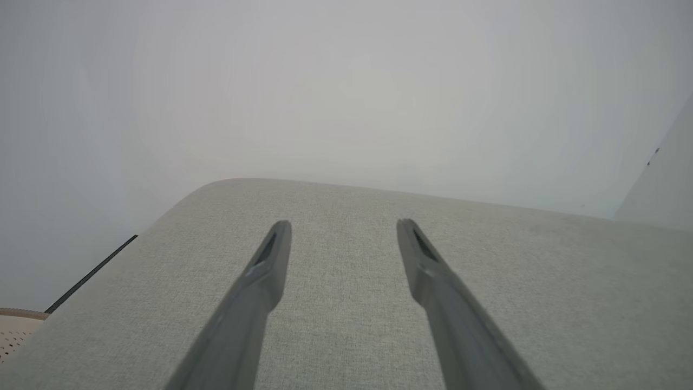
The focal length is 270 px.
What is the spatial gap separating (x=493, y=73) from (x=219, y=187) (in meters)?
0.595

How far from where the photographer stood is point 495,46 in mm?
522

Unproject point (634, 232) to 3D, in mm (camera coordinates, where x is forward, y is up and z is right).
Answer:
(421, -77, 491)

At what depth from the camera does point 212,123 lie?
0.620 metres

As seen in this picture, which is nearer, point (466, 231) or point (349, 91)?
point (466, 231)

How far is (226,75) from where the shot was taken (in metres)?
0.571

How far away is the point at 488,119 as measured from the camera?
0.593 metres

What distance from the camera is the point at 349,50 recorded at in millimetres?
539

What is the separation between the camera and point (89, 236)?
682 mm

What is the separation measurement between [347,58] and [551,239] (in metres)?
0.482

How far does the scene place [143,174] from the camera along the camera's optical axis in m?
0.692

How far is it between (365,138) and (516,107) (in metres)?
0.342

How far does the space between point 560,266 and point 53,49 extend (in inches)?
38.55

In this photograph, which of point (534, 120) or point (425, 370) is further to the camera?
point (534, 120)

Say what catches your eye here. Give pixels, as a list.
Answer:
- dark strip [92,273]

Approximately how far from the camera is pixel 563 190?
66.5cm

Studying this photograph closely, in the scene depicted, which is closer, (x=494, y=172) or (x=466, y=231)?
(x=466, y=231)

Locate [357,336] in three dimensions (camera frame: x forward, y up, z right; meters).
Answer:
(0.229, -0.129, 0.011)
